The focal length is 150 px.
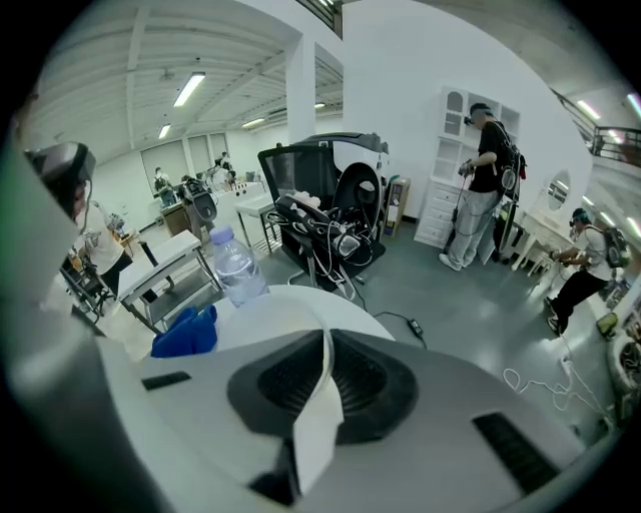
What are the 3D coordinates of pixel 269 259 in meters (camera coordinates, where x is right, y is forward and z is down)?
(-0.606, 1.534, 0.046)

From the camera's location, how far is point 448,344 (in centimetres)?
76.1

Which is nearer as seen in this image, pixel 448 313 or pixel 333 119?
pixel 448 313

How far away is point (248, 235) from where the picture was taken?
2.100m

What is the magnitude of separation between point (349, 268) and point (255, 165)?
20.045 feet

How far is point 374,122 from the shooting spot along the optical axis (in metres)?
1.590

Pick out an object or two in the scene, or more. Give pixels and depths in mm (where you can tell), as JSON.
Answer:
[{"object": "black chair", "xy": [322, 190], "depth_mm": 925}, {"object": "blue cloth", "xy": [184, 330]}]

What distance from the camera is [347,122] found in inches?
69.29

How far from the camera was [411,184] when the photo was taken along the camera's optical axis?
5.953 feet

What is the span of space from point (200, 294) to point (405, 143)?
292.4cm

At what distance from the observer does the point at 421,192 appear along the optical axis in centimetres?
179.7

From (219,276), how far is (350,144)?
3.403ft

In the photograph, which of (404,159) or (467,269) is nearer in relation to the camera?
(467,269)

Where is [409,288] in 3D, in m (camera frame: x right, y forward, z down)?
(0.695, 1.171, 0.283)

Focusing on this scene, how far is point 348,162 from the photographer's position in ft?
2.977

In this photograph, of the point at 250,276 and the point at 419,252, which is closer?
the point at 250,276

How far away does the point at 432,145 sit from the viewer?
1.394m

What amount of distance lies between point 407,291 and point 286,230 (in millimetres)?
1067
